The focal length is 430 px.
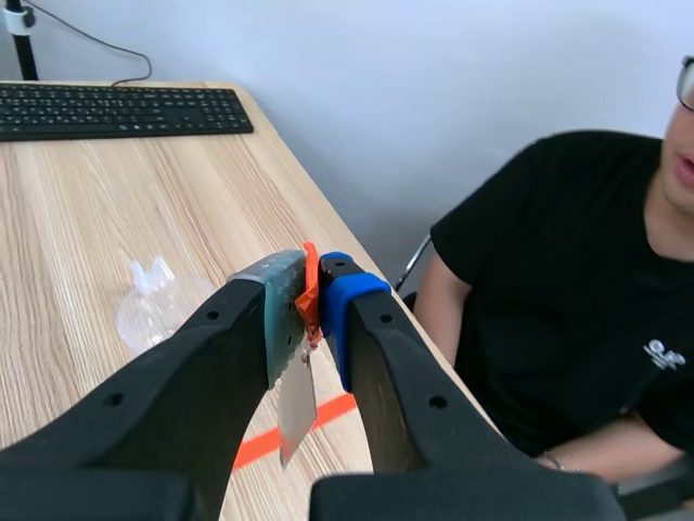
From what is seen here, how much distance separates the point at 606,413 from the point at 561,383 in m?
0.084

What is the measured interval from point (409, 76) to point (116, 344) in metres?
0.649

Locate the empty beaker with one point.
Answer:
[163, 309]

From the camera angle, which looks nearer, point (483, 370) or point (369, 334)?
point (369, 334)

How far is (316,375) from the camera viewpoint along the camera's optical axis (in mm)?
492

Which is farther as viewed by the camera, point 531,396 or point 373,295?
point 531,396

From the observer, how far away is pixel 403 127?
85.4 cm

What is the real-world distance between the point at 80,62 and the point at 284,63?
422mm

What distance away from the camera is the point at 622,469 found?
635 mm

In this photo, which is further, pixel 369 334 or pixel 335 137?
pixel 335 137

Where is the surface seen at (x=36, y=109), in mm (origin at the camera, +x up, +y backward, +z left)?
(211, -592, 449)

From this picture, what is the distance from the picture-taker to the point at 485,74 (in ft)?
2.498

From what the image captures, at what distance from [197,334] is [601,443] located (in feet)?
2.473

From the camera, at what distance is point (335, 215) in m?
0.687

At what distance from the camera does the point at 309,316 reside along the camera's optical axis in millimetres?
119

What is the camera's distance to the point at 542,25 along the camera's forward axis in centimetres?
69.6

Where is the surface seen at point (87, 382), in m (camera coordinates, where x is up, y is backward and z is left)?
(-0.121, -0.407, 0.258)

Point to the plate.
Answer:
(295, 404)

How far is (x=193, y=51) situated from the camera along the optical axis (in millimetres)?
799
